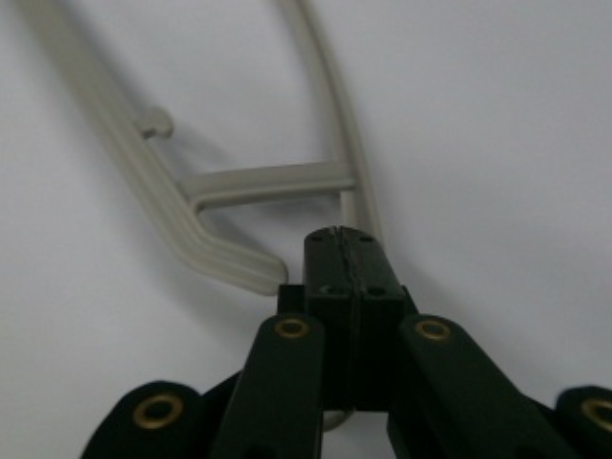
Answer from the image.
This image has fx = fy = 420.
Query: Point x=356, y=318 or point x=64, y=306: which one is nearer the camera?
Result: Point x=356, y=318.
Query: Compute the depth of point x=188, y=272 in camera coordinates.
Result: Approximately 0.127 meters.
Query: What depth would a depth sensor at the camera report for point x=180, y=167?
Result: Approximately 0.140 meters.
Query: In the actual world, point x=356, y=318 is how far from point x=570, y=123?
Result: Approximately 0.126 meters.
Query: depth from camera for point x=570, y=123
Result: Approximately 0.151 meters.
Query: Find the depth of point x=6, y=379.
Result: Approximately 0.115 meters.
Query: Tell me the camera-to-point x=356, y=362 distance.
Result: Approximately 0.078 meters.
